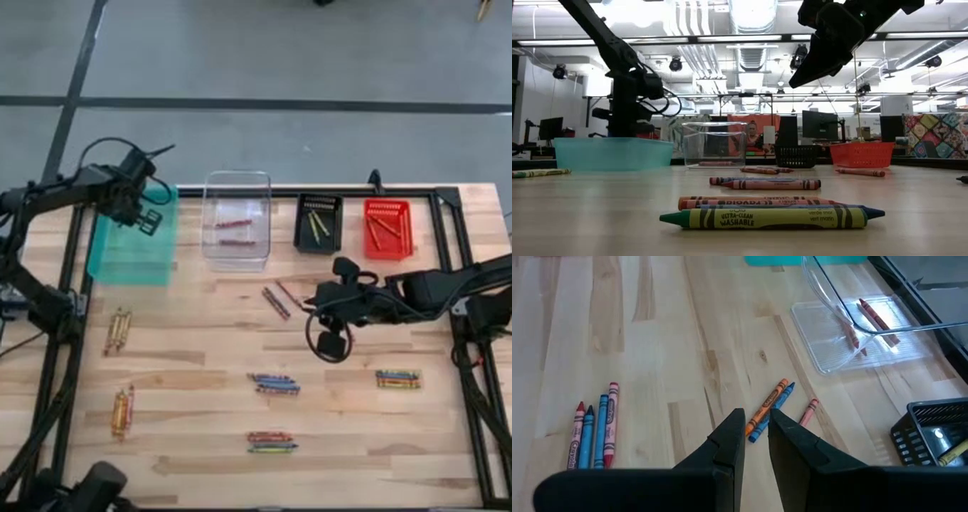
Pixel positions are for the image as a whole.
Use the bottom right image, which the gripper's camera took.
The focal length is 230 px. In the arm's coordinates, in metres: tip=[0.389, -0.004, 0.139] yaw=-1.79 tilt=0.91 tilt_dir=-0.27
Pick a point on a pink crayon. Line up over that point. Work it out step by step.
Pink crayon: pixel (809, 410)
Spot straight below the gripper: (738, 475)
Offset right in the picture ≈ 0.082 m
Offset up in the picture ≈ 0.072 m
Picture right, in the arm's axes = (cos(yaw), sin(yaw)) = (cos(-1.79), sin(-1.79)) = (-0.217, -0.976)
Picture up, in the arm's axes = (-sin(yaw), cos(yaw)) = (0.976, -0.217)
Move = offset right * picture right + offset up * picture up = 0.082 * (-0.217, -0.976) + 0.072 * (0.976, -0.217) = (0.052, -0.096) m
Goal = tip + move = (0.389, -0.004) + (0.052, -0.096) = (0.441, -0.100) m
Length of the move = sqrt(0.052^2 + (-0.096)^2) = 0.109 m
Lined up to begin with (within 0.02 m)? 0.109 >= 0.02, so no
